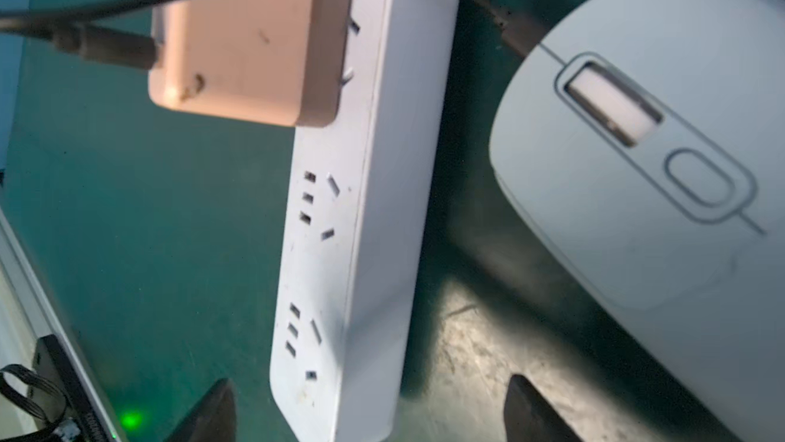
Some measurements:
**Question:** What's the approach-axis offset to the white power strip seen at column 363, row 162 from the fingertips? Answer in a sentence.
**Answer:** In the pointing direction, the distance still to close between the jaws and the white power strip seen at column 363, row 162 is 35mm.

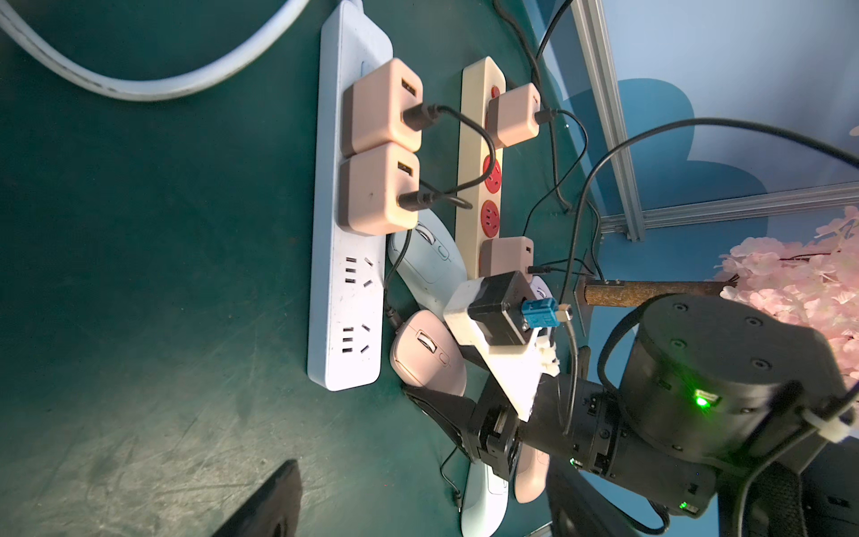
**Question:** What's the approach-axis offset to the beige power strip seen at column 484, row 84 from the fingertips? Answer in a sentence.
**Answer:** In the pointing direction, the distance still to close between the jaws and the beige power strip seen at column 484, row 84 is 295mm.

